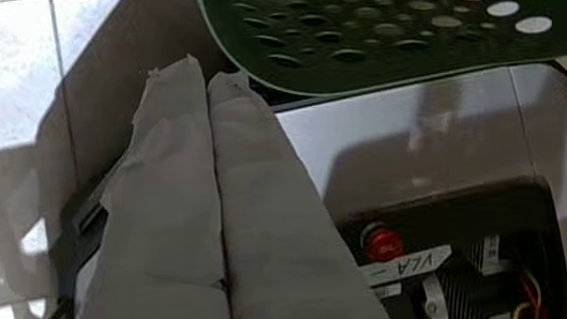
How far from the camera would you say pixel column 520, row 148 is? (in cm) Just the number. 52.6
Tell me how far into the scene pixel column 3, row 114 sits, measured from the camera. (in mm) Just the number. 669
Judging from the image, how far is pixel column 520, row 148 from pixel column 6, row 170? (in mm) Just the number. 482
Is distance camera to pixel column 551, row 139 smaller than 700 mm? yes
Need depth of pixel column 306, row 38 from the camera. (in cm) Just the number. 41.9
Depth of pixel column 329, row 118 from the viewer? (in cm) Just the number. 46.5
